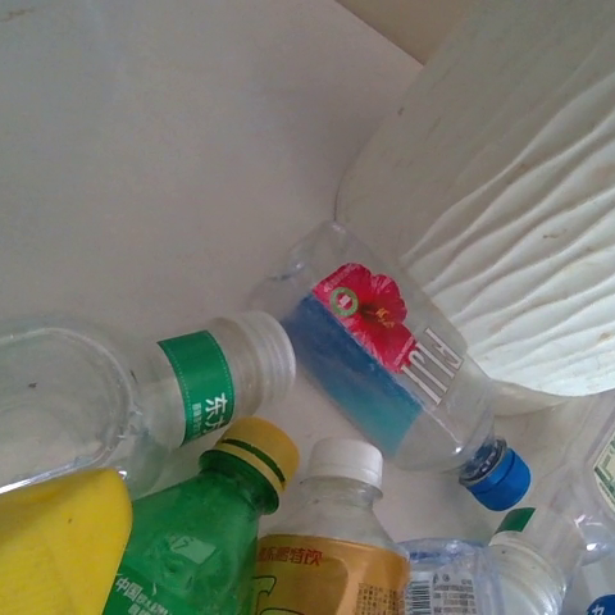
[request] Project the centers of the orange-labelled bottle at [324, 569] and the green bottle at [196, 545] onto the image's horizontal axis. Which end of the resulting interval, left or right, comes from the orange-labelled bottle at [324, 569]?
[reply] right
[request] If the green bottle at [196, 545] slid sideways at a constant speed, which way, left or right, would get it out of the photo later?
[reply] right
